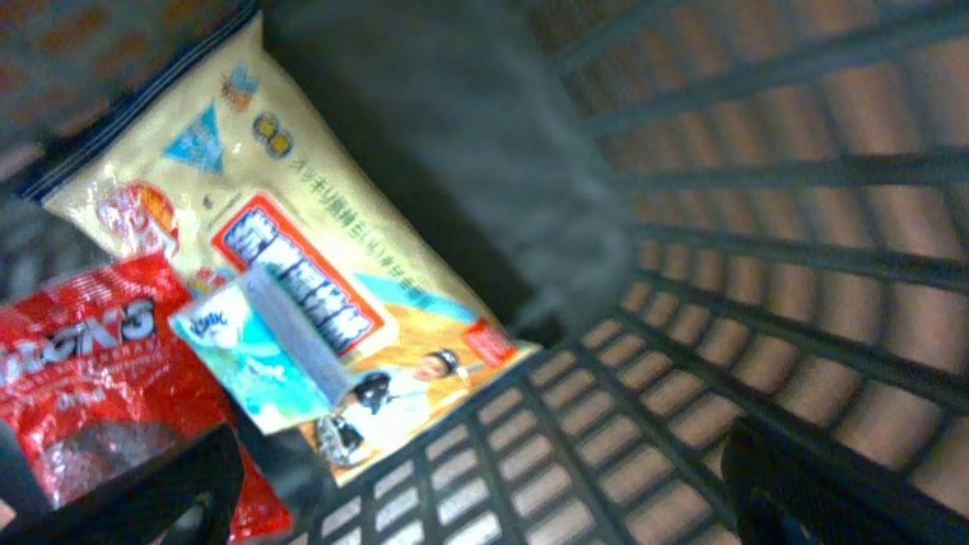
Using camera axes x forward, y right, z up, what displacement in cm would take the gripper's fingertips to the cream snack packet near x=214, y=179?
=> (13.6, -12.8, 7.8)
